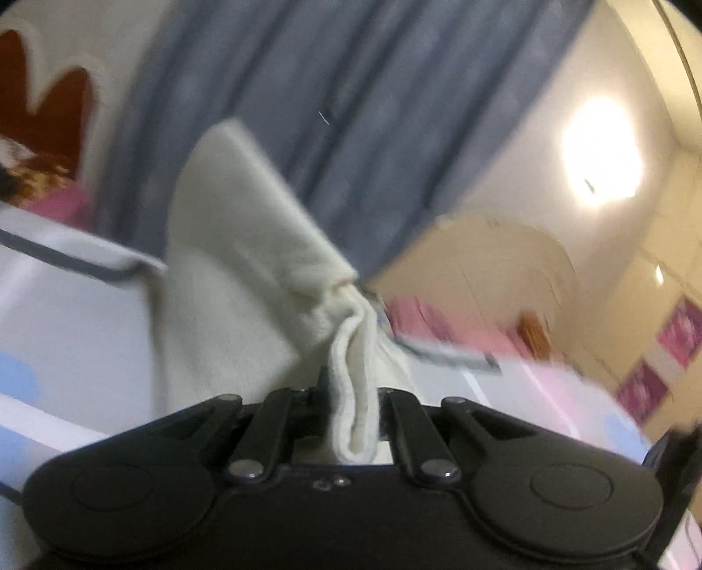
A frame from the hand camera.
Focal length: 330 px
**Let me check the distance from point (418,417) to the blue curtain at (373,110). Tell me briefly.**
Best guess: 44.9 in.

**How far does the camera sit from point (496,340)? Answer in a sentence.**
It's 62.3 in away.

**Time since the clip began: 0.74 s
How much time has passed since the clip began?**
0.74 seconds have passed since the clip began.

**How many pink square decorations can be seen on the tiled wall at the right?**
Two

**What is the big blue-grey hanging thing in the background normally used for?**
It is a curtain, normally used to cover a window or doorway for privacy and to block light.

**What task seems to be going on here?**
Picking up or folding a cream-coloured cloth

